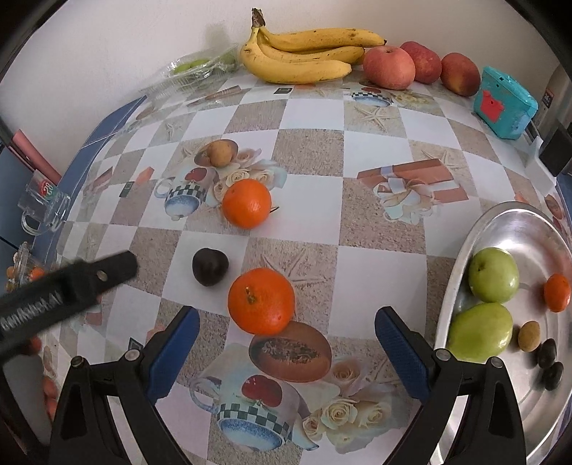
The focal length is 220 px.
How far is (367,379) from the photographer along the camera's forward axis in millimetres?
107

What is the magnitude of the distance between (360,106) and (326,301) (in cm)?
21.4

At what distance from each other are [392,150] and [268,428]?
24.4cm

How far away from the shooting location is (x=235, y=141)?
0.22 metres

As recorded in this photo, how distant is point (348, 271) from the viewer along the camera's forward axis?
0.464ft

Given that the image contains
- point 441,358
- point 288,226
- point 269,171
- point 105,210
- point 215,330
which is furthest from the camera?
point 105,210

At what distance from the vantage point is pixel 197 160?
0.719 ft

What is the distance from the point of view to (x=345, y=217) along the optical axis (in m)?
0.16

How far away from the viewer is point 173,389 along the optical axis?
0.388 feet

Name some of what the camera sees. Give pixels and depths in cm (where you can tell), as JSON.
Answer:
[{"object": "dark plum", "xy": [210, 267], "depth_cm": 14.2}, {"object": "small brown fruit", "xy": [220, 153], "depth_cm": 18.8}, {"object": "teal box", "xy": [504, 103]}, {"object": "metal bowl", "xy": [463, 258], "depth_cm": 9.9}]

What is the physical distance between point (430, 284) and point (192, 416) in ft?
0.64

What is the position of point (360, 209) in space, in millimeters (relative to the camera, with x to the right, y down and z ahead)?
(56, -18, 159)

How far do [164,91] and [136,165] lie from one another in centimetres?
22.7

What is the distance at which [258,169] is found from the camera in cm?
19.5

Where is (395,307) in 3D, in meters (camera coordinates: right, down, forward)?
(0.071, 0.047, 0.125)

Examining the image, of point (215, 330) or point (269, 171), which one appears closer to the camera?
point (215, 330)

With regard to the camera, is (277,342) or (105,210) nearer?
(277,342)

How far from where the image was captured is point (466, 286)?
110 millimetres
